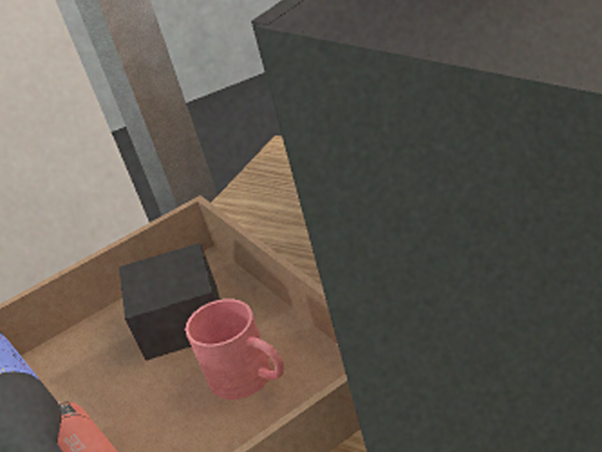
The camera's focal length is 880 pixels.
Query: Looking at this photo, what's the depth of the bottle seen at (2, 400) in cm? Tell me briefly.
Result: Somewhere near 82.6 cm.
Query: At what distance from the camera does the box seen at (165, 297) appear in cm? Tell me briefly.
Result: 101.5 cm from the camera.
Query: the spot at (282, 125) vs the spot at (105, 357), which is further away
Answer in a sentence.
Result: My answer is the spot at (105, 357).
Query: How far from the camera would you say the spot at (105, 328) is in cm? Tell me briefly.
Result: 110.4 cm from the camera.
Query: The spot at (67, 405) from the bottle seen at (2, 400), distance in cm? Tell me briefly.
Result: Roughly 10.6 cm in a straight line.
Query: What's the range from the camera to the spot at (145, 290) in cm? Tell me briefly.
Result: About 103.4 cm.
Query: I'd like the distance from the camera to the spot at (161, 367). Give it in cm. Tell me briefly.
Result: Approximately 102.5 cm.
